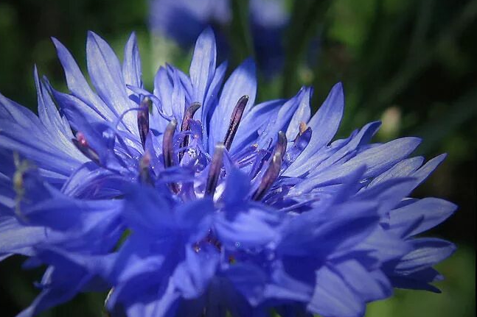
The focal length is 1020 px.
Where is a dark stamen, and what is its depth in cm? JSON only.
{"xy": [187, 124], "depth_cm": 9.7}
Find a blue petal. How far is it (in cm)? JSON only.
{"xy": [109, 79], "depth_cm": 9.7}
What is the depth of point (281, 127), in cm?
9.9
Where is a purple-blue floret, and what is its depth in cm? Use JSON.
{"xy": [196, 201], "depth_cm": 7.9}
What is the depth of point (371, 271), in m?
0.082
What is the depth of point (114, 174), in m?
0.089
